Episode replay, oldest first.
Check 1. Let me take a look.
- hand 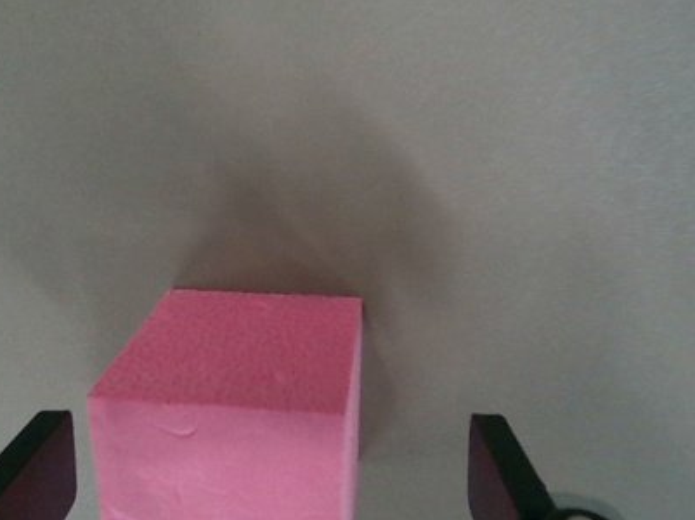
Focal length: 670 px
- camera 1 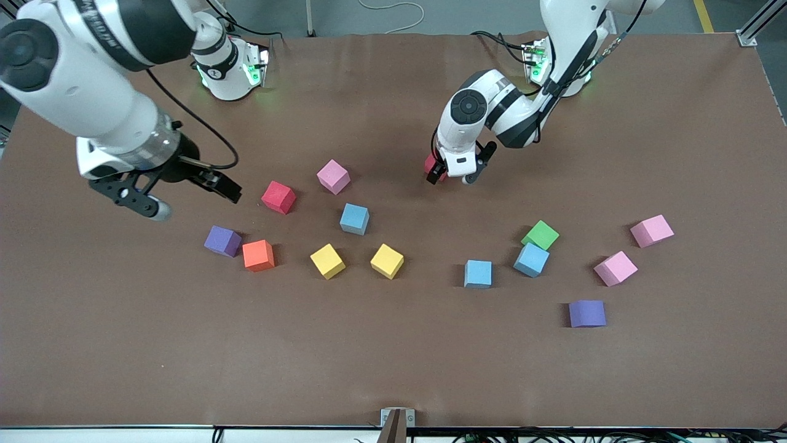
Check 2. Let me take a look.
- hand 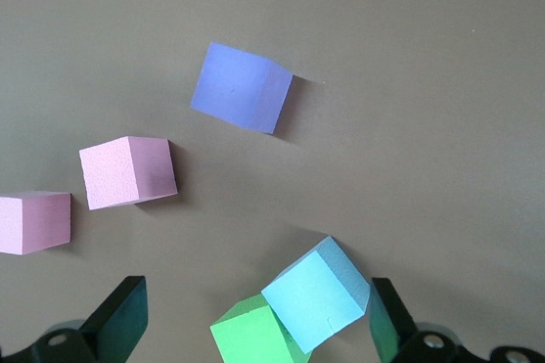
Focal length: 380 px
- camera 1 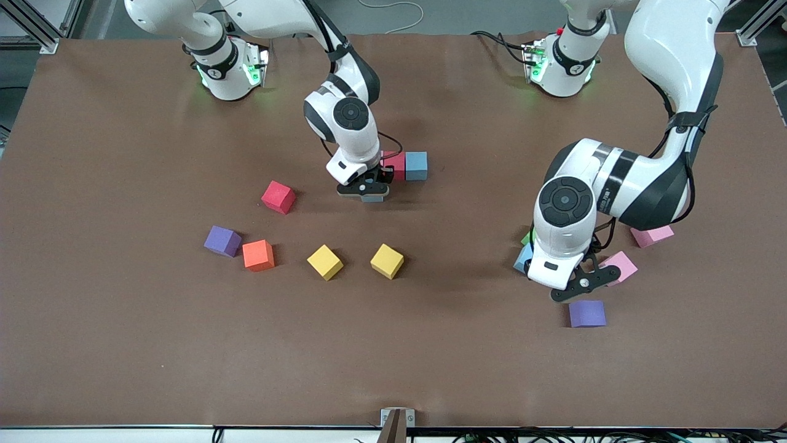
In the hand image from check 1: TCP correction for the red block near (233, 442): 0.007 m left, 0.011 m up
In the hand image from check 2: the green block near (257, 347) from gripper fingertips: 0.175 m
